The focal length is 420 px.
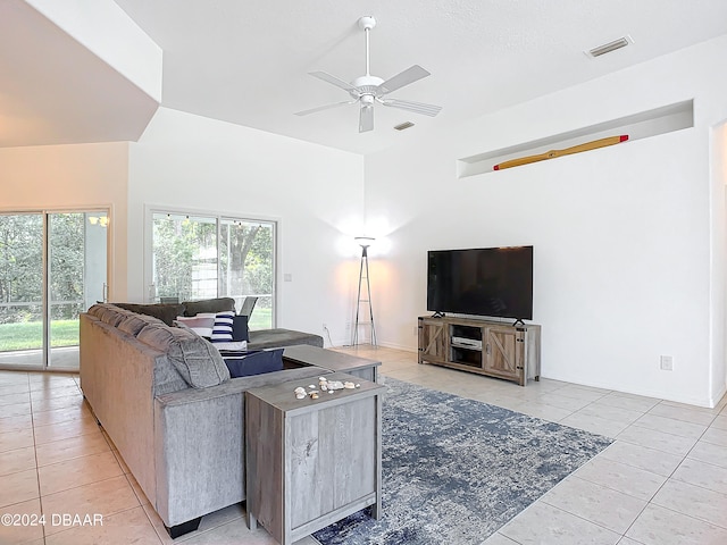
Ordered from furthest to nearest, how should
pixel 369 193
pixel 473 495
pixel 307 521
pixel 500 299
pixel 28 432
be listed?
pixel 369 193
pixel 500 299
pixel 28 432
pixel 473 495
pixel 307 521

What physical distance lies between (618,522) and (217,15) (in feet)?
13.3

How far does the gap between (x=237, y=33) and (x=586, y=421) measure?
13.8 feet

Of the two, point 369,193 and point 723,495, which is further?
point 369,193

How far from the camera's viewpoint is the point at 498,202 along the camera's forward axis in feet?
16.8

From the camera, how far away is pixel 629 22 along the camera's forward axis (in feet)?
10.6

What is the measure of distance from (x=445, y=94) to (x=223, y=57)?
2309 millimetres

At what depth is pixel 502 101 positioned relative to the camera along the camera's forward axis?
4.79 meters

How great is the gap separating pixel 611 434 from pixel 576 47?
318 centimetres

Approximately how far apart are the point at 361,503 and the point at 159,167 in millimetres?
4551

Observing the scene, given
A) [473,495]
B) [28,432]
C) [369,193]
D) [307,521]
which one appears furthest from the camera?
[369,193]

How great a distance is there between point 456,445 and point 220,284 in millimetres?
3804

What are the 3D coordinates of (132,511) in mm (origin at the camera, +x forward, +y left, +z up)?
(2064, 1146, -1186)

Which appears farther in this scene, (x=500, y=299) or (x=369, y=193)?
(x=369, y=193)

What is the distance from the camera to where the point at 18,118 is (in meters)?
3.96

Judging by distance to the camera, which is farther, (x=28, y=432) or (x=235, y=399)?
(x=28, y=432)

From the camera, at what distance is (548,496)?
2215 millimetres

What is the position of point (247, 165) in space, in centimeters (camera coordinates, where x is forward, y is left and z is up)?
(568, 159, 147)

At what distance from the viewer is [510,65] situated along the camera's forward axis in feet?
12.8

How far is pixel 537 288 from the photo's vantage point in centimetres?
475

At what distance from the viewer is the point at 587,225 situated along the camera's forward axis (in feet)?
14.2

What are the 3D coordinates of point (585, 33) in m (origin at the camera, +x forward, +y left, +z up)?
(3.38, -1.80, 1.94)

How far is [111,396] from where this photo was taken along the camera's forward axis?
2.67 m
